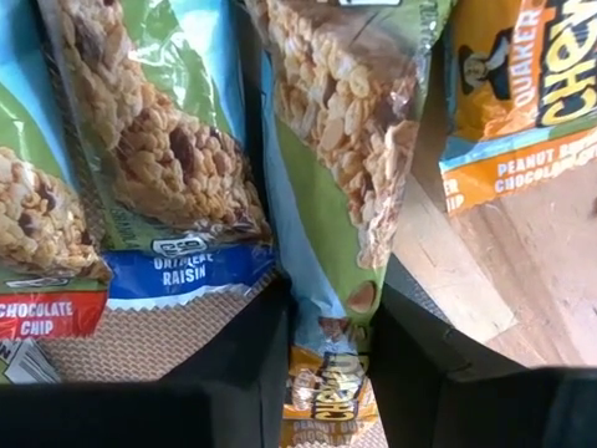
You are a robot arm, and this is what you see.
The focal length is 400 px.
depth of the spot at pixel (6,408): 0.034 metres
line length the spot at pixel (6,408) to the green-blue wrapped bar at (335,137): 0.058 metres
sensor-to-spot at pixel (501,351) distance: 0.132 metres
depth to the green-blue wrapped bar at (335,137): 0.071 metres
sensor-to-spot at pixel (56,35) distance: 0.066 metres
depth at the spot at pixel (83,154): 0.078 metres
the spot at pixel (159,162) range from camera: 0.073 metres
